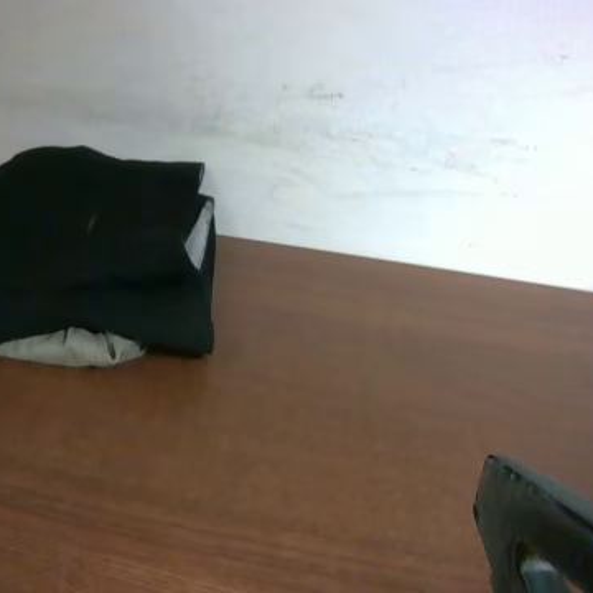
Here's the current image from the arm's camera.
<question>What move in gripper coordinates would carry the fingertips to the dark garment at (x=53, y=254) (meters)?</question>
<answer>It's 0.14 meters left, 0.09 meters down and 0.35 meters forward in the gripper's frame.</answer>
